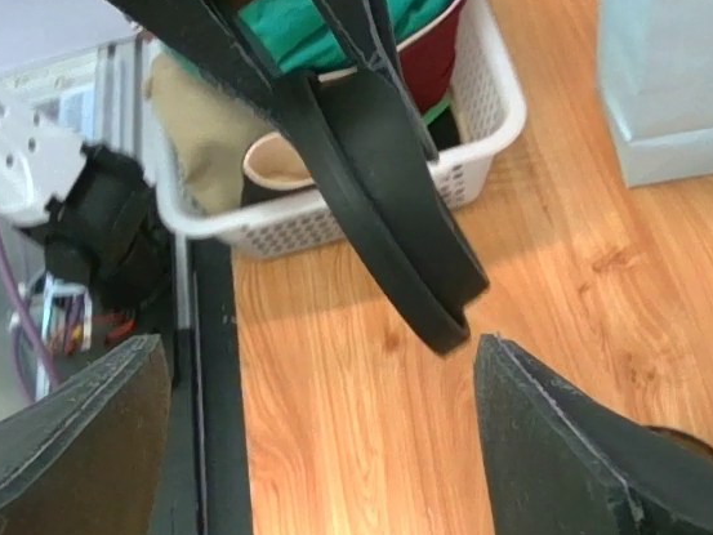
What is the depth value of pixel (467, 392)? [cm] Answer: 58.0 cm
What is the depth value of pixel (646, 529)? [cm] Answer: 7.2 cm
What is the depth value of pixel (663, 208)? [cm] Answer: 62.5 cm
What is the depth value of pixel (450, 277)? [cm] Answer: 20.5 cm
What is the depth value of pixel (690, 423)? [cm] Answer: 53.8 cm
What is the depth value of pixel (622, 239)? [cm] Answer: 61.8 cm
